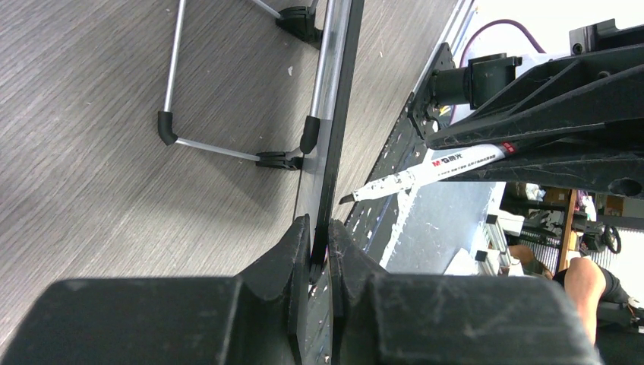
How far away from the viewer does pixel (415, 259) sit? Depth: 23.5 inches.
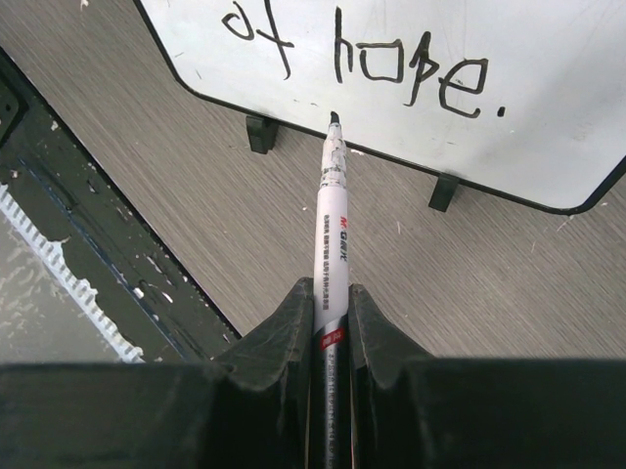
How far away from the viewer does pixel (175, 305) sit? Depth: 16.1 inches.
